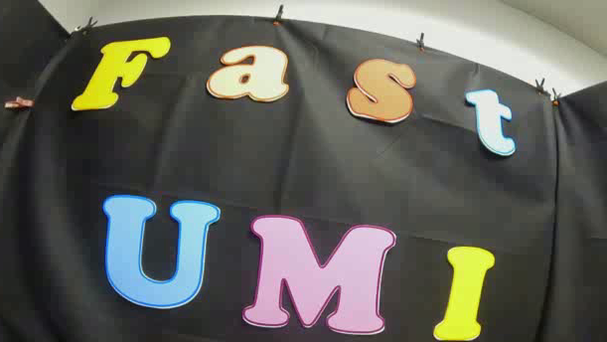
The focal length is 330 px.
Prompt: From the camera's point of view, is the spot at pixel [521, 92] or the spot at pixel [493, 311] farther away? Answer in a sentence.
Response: The spot at pixel [521, 92] is further away.

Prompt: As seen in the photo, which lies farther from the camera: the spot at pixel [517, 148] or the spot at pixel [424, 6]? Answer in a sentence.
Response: The spot at pixel [424, 6] is deeper.

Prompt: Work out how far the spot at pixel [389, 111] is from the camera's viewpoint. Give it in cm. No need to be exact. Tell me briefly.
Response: 92 centimetres from the camera.

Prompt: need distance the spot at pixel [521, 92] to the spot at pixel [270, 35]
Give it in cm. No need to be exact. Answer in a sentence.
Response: My estimate is 93 centimetres.

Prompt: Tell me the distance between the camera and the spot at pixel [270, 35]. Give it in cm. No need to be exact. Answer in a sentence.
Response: Its depth is about 100 centimetres.

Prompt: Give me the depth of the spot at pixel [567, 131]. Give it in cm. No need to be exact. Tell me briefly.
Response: 93 centimetres.

